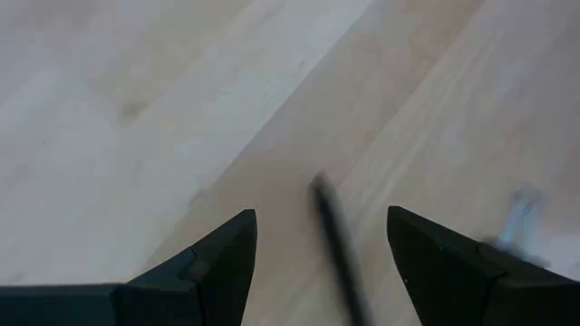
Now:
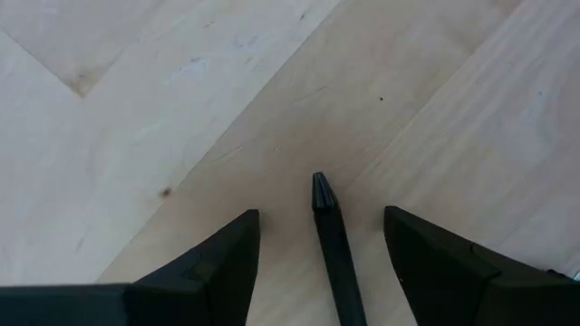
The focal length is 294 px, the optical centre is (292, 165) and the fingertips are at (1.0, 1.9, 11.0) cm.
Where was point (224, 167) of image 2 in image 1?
[243, 173]
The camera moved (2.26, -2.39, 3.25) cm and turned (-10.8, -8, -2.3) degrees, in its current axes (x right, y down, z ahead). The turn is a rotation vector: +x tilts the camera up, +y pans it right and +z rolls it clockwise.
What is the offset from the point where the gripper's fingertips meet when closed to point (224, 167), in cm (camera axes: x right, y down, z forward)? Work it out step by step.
Same point in image 1: (243, 173)
Lens distortion: small
Corrected for the turn = (243, 173) rotated by (10.8, 8, 2.3) degrees = (285, 116)
Disparity in x = 285 - 224 = 61 px
Pixels from centre = 285 - 292 = -7 px
Depth = (focal length × move right - pixels from centre × move ahead) / disparity = (294 × 2.26 - (-7) × 3.25) / 61 = (664.44 - (-22.75)) / 61 = 687.19 / 61 = 11.3 cm
Right of the camera = (x - centre x) × depth / focal length = (224 - 292) × 11.3 / 294 = -2.6 cm
Down from the camera = (y - centre y) × depth / focal length = (167 - 165) × 11.3 / 294 = 0.1 cm
Offset = (right, down, depth) - fingertips = (-2.6, 0.1, 11.3) - (1.0, 1.9, 11.0) = (-3.6, -1.8, 0.3) cm
Would closing now pinch that exact spot? maybe
